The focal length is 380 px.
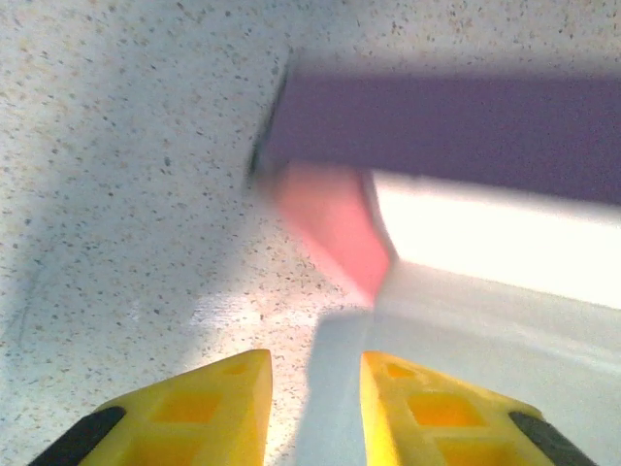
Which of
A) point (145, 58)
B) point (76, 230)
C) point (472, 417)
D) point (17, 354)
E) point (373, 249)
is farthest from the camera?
point (17, 354)

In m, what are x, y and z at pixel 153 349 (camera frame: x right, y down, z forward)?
(-0.114, 0.085, 0.273)

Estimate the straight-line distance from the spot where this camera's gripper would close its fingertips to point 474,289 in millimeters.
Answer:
146

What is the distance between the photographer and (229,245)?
254 mm

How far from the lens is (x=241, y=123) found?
0.230 meters

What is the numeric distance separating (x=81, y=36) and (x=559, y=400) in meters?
0.330

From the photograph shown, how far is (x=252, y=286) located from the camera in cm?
26.6

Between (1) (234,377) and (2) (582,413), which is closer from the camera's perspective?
(1) (234,377)

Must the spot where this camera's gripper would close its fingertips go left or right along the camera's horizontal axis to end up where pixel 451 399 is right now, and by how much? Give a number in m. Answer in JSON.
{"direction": "right", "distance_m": 0.025}

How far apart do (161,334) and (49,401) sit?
101 millimetres

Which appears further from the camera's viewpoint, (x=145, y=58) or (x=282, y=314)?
(x=282, y=314)

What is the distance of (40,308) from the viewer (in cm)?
25.2

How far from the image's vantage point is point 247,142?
0.234 m

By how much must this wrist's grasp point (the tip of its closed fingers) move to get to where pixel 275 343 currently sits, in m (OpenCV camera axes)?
(-0.028, 0.049, 0.191)

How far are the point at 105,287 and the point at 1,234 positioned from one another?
6.8 centimetres

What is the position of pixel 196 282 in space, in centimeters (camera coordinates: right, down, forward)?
(-7.9, 3.5, 26.0)

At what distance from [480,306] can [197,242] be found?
178 mm

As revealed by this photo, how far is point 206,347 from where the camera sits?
0.910 ft

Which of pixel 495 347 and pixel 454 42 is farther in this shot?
pixel 454 42

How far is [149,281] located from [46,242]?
6.7cm

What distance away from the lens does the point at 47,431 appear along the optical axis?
28.4 cm

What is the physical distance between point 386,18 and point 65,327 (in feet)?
0.951

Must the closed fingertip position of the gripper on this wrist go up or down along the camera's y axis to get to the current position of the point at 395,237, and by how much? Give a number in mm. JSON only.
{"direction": "up", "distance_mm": 32}

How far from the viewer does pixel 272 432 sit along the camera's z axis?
0.312 m

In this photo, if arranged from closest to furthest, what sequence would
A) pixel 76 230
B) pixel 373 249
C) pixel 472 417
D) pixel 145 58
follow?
pixel 472 417, pixel 373 249, pixel 145 58, pixel 76 230

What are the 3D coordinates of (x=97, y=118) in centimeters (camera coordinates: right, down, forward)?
(-12.5, -6.6, 21.9)

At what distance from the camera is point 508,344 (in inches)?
8.15
